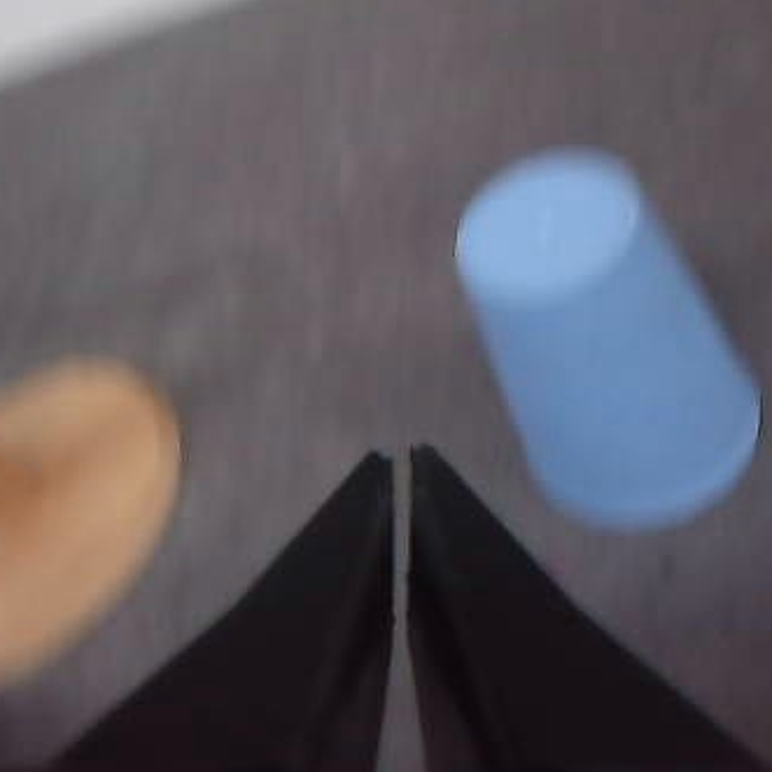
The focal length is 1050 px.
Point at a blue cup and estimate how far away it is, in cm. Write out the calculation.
Pixel: (635, 402)
Endpoints: (500, 174), (693, 515)
Apparent span = sqrt((693 - 500)^2 + (515 - 174)^2) = 392 px
Physical span ≈ 12.8 cm
Distance from the camera = focal length * physical span / apparent span = 1050 * 12.8 / 392 = 34.3 cm
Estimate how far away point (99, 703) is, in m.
0.39
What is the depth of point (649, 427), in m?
0.32
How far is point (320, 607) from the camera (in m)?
0.09
